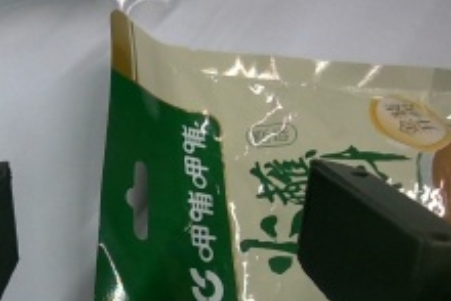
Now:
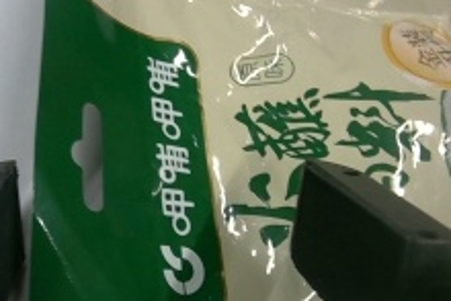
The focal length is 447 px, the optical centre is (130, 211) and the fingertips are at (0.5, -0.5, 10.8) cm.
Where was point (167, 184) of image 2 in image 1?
[195, 222]
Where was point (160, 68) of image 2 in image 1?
[192, 134]
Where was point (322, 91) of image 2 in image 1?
[320, 152]
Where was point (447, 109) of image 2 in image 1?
[422, 168]
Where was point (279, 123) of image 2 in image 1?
[285, 177]
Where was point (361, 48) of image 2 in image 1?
[352, 118]
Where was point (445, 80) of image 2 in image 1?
[420, 145]
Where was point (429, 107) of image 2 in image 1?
[407, 166]
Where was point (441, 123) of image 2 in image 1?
[417, 179]
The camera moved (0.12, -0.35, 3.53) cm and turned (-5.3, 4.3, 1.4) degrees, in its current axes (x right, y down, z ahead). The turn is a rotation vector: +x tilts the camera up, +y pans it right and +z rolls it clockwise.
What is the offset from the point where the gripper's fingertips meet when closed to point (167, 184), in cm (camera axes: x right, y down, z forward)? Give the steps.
Same point in image 1: (195, 222)
Lens distortion: small
Corrected for the turn = (195, 222) rotated by (5.3, -4.3, -1.4) degrees = (161, 179)
Parallax in x = 161 - 167 = -6 px, too small to triangulate
Depth by eye ≈ 10.7 cm
Right of the camera = (x - centre x) × depth / focal length = (167 - 130) × 10.7 / 447 = 0.9 cm
Down from the camera = (y - centre y) × depth / focal length = (184 - 211) × 10.7 / 447 = -0.6 cm
From the fingertips = (right, down, depth) - fingertips = (0.9, -0.6, 10.7) - (0.5, -0.5, 10.8) = (0.4, -0.1, -0.1) cm
Between the fingers? yes
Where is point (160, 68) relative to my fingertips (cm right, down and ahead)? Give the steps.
Same point in image 1: (192, 134)
Lens distortion: small
Corrected for the turn = (192, 134) rotated by (5.3, -4.3, -1.4) degrees = (157, 90)
Parallax in y = 90 - 68 = 22 px
Pixels from centre = 90 - 211 = -121 px
Depth = (focal length × move down - pixels from centre × move ahead) / parallax = (447 × (-0.35) - (-121) × 3.53) / 22 = (-156.45 - (-427.13)) / 22 = 270.68 / 22 = 12.3 cm
Right of the camera = (x - centre x) × depth / focal length = (160 - 130) × 12.3 / 447 = 0.8 cm
Down from the camera = (y - centre y) × depth / focal length = (68 - 211) × 12.3 / 447 = -3.9 cm
From the fingertips = (right, down, depth) - fingertips = (0.8, -3.9, 12.3) - (0.5, -0.5, 10.8) = (0.3, -3.4, 1.5) cm
Between the fingers? no
